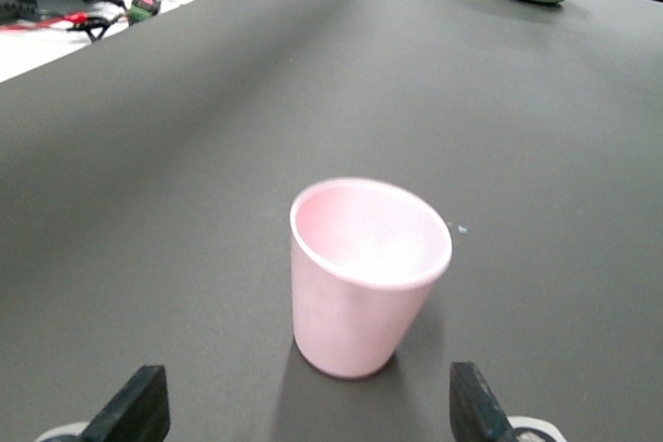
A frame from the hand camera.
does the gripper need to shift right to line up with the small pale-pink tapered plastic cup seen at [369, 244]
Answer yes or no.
Yes
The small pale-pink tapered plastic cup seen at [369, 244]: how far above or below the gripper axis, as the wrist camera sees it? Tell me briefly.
Target offset 1.4in up.
